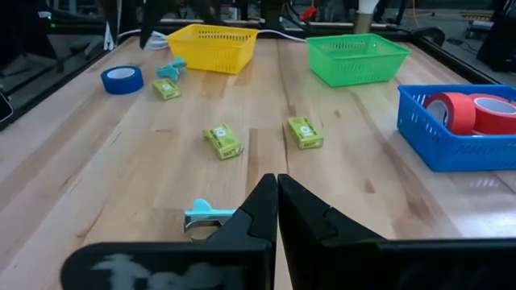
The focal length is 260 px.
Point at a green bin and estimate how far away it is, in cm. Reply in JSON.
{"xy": [353, 59], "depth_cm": 41.9}
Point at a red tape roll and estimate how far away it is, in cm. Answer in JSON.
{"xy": [450, 105], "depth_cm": 29.7}
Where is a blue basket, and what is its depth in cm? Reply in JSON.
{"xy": [452, 152], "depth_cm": 26.0}
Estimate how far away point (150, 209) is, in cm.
24.2
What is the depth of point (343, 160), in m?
0.30
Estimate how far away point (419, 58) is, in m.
0.58
